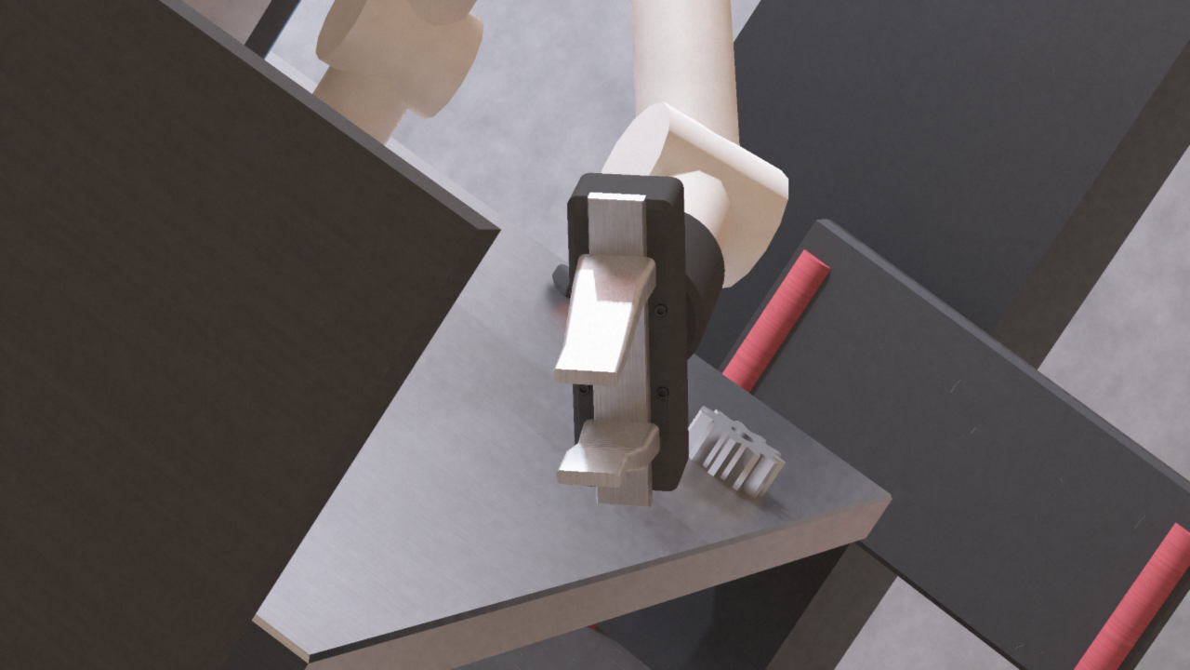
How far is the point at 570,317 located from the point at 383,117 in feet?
1.452

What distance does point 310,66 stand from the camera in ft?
13.955

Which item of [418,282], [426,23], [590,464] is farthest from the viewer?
[426,23]

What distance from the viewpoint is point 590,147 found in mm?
4365

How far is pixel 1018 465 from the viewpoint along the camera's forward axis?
9.780ft

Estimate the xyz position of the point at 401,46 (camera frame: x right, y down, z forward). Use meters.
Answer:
(-0.091, -0.135, 1.772)

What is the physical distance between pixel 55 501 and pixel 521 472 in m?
0.523

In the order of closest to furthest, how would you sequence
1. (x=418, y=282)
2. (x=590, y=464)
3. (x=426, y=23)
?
(x=418, y=282)
(x=590, y=464)
(x=426, y=23)

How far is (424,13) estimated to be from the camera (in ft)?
5.824

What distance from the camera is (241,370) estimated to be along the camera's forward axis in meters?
1.096

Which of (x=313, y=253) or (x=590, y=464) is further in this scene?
(x=590, y=464)

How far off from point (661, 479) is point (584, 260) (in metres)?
0.098

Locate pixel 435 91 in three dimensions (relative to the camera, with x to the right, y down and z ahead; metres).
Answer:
(-0.075, -0.115, 1.785)

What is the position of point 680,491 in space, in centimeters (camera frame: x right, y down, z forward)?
(4.0, 7.3, 176.3)

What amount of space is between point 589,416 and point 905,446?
1.612 m

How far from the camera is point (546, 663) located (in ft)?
9.714

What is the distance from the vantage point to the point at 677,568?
1.665m

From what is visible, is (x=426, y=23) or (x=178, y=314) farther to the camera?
(x=426, y=23)

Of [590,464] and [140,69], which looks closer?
[140,69]

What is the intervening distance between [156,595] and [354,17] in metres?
0.701

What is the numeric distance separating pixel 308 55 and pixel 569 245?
113.18 inches

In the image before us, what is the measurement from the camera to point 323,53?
1.787 m

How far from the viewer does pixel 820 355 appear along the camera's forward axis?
305.6cm
